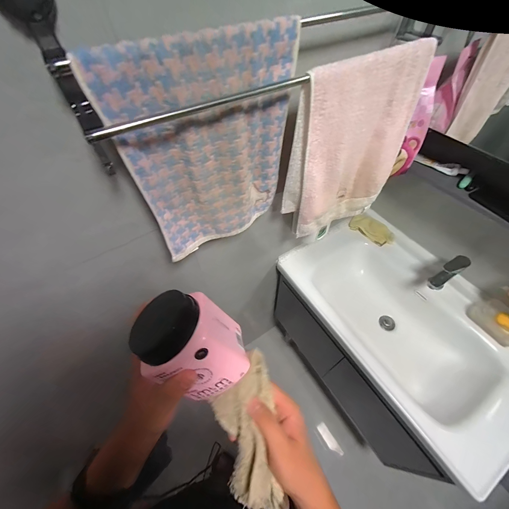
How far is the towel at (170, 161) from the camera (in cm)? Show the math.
Edge pixels: (182, 31), (180, 260)
True size ≈ 41.0 cm
Apparent size = √((182 − 180)² + (260 − 31)²) = 229 px
Focal length ≈ 240 px
Distance = focal length × true size / apparent size = 240 × 41.0 / 229 = 43.0 cm
